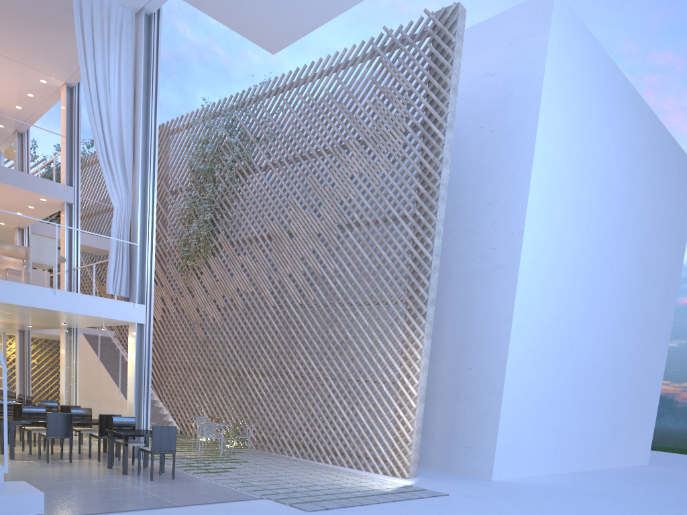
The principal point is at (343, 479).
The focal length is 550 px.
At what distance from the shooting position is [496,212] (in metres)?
5.62

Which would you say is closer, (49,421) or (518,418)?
(49,421)

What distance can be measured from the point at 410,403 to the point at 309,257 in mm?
2005

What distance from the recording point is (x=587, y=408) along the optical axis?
717cm

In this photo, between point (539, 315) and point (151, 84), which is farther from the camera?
point (539, 315)

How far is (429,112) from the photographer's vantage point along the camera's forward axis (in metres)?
4.98

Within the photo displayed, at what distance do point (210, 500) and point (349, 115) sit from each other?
4.26m

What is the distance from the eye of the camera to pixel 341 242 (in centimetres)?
571

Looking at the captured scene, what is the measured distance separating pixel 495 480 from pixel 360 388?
5.64ft

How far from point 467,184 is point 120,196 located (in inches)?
137

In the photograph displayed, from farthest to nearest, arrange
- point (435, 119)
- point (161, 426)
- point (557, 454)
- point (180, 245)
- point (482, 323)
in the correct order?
point (180, 245) > point (557, 454) > point (482, 323) > point (435, 119) > point (161, 426)

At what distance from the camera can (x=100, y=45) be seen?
4.46m

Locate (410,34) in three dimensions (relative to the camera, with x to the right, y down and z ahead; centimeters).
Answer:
(61, -407, 504)

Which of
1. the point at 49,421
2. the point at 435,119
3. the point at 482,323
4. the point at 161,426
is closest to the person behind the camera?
the point at 161,426

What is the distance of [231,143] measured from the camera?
6.68m

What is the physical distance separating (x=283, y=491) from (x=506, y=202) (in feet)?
12.5

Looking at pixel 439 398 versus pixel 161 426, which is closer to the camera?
pixel 161 426

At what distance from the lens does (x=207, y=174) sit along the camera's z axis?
22.8 ft

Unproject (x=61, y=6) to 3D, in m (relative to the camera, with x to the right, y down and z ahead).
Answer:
(-2.34, -3.93, 4.58)

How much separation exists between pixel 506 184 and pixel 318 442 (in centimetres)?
323

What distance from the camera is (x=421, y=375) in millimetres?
5278

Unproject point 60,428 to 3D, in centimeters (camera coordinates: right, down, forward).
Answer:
(-232, -41, 452)

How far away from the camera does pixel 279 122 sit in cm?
615
